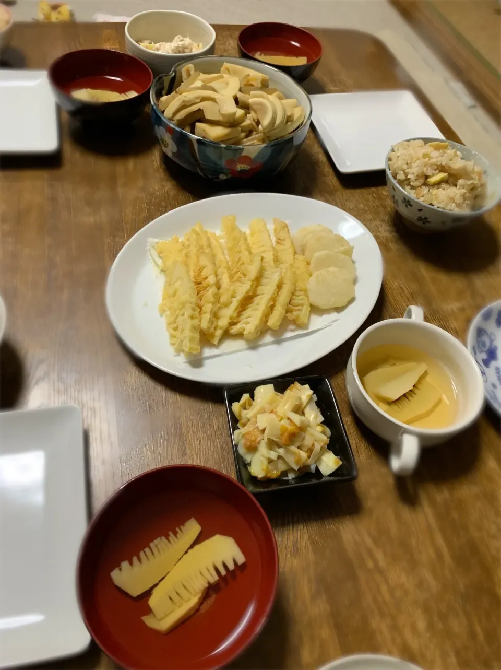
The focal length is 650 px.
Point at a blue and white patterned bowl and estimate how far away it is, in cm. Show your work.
Location: (219, 152)
Edges: (151, 118), (304, 139)
Apparent size = sqrt((304 - 151)^2 + (139 - 118)^2) = 154 px
Real size: about 16.4 cm
Depth = focal length * real size / apparent size = 650 * 16.4 / 154 = 69.2 cm
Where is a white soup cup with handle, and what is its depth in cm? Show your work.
Location: (441, 354)
Edges: (409, 473), (420, 307)
Apparent size = sqrt((420 - 409)^2 + (473 - 307)^2) = 166 px
Real size: about 14.0 cm
Depth = focal length * real size / apparent size = 650 * 14.0 / 166 = 54.8 cm
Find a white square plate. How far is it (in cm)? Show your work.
Location: (368, 125)
Edges: (317, 132), (430, 118)
Apparent size = sqrt((430 - 317)^2 + (132 - 118)^2) = 114 px
Real size: about 14.4 cm
Depth = focal length * real size / apparent size = 650 * 14.4 / 114 = 82.1 cm
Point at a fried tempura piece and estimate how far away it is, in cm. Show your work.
Location: (286, 268)
Edges: (276, 329), (284, 221)
Apparent size = sqrt((284 - 276)^2 + (329 - 221)^2) = 108 px
Real size: about 10.7 cm
Depth = focal length * real size / apparent size = 650 * 10.7 / 108 = 64.4 cm
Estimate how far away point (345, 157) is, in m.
0.776
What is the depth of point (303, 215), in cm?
70.2
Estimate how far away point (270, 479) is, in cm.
50.7
